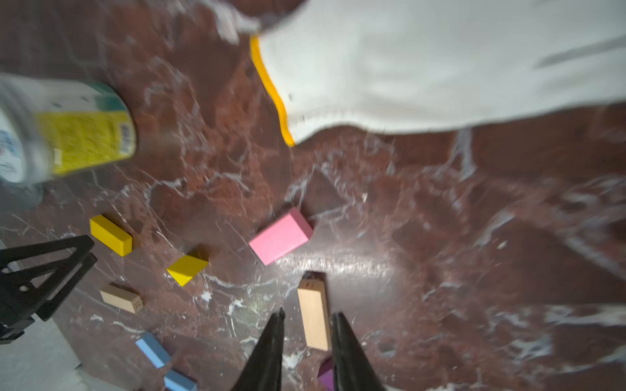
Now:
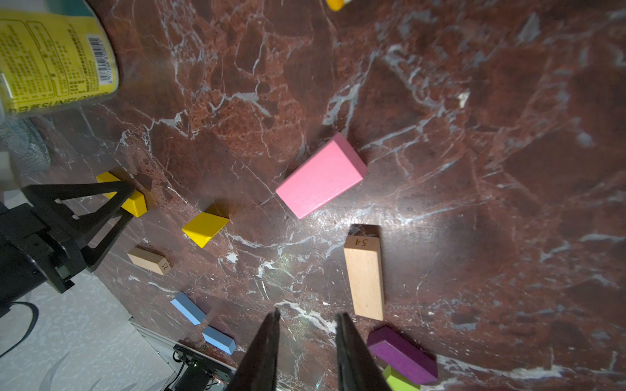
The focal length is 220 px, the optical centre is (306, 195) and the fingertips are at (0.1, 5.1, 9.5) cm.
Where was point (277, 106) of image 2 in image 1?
[254, 185]
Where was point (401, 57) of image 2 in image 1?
[329, 170]
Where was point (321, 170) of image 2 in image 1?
[282, 231]
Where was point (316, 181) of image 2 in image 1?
[278, 238]
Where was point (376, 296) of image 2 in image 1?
[322, 329]
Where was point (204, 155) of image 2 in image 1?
[194, 210]
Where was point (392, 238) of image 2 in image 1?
[332, 282]
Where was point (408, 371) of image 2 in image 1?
out of view
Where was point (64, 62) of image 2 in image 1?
[101, 142]
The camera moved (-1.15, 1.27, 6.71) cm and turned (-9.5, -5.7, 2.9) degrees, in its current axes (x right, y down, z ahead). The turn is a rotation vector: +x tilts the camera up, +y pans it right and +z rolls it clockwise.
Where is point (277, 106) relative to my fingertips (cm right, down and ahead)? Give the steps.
In image 1: (254, 185)
Lens distortion: small, but non-square pixels can throw off triangulation
Depth by eye ~ 14.7 cm
Right of the camera ~ -1.9 cm
Down from the camera ~ -5.6 cm
Offset = (right, down, depth) - fingertips = (-1.9, -5.6, 14.7) - (0.1, 5.1, 9.5) = (-2.0, -10.7, 5.2) cm
Is that point where the fingertips would close? no
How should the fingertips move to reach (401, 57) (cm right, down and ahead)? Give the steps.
In image 1: (329, 170)
Lens distortion: small, but non-square pixels can throw off triangulation
Depth by eye ~ 10.9 cm
Right of the camera ~ 4.7 cm
Down from the camera ~ -6.4 cm
Offset = (right, down, depth) - fingertips = (4.7, -6.4, 10.9) - (0.1, 5.1, 9.5) = (4.6, -11.5, 1.4) cm
Is that point where the fingertips would close? no
